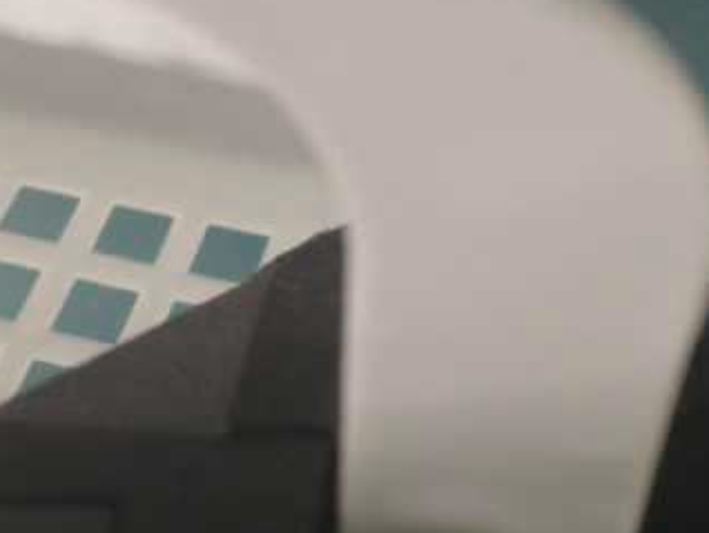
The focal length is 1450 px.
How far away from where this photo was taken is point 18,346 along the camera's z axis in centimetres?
23.5

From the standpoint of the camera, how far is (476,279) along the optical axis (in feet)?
0.271

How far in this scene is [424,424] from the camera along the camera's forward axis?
89 mm

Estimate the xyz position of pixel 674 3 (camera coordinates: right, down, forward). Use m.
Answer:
(0.046, -0.038, 0.207)

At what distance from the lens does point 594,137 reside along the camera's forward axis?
0.250ft

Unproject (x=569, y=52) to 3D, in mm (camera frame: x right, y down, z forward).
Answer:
(11, -11, 74)

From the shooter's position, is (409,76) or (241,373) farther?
(241,373)

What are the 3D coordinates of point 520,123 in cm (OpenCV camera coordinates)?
(0.9, -0.8, 7.7)

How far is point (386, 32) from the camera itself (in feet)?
0.245

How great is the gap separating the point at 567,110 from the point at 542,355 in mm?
16

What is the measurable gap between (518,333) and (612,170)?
12mm

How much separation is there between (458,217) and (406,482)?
20mm

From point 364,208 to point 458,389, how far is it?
14 mm

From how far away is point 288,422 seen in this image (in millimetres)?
101

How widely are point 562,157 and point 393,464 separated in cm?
2.4

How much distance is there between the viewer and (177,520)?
9.2 centimetres

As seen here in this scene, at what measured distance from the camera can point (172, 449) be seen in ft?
0.321

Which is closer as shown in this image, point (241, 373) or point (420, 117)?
point (420, 117)

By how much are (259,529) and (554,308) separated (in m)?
0.024

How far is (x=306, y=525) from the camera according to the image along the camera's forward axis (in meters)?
0.092
